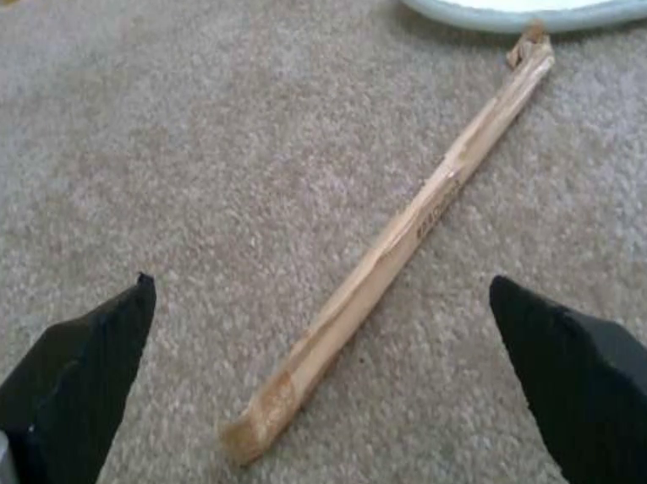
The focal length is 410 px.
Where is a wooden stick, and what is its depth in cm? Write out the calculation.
Location: (409, 226)
Edge pixels: (230, 459), (550, 41)
Apparent size = √((550 − 230)² + (459 − 41)²) = 526 px
Physical size ≈ 24.4 cm
Distance from the camera = focal length × physical size / apparent size = 410 × 24.4 / 526 = 19.0 cm
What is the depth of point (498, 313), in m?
0.12
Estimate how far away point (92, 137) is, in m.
0.29
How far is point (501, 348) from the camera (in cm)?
15.8
